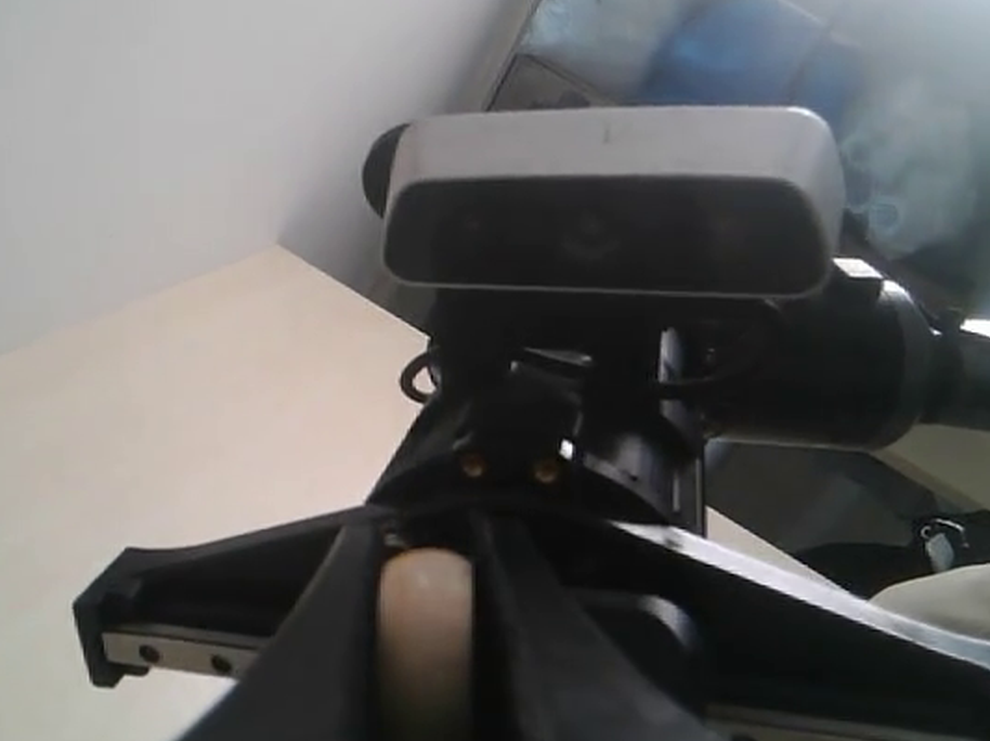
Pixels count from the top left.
Prompt: Estimate the distance from the camera to the cream handle at (428, 682). [mm]
Response: 86 mm

